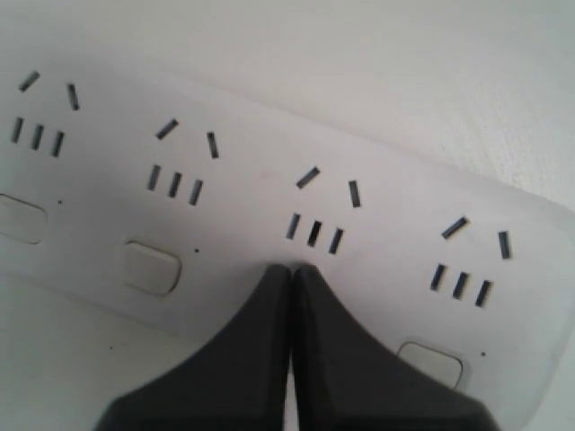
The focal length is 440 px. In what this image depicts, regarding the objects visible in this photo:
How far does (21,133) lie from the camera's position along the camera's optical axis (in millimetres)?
130

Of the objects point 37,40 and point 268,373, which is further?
point 37,40

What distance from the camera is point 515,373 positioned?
0.12m

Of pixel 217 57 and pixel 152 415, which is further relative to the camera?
pixel 217 57

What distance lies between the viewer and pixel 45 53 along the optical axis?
0.419ft

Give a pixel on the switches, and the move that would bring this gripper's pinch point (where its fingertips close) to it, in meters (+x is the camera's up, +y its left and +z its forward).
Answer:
(150, 266), offset (0.013, 0.042, 0.011)

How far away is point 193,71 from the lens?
0.418 feet

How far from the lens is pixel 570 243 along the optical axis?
4.71 inches

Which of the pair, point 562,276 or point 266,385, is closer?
point 266,385

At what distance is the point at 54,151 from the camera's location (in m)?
0.13

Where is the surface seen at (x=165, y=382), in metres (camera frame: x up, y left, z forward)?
(-0.026, 0.017, 0.062)

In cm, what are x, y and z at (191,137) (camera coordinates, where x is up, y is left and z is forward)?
(1.6, 2.7, 12.7)

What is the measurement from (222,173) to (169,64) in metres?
0.04

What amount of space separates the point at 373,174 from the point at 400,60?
0.107 feet

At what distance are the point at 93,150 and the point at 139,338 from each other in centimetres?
5.9

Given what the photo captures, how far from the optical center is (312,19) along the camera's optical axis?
0.405ft

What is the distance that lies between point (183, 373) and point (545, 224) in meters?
0.10

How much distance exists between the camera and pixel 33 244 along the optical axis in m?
0.13
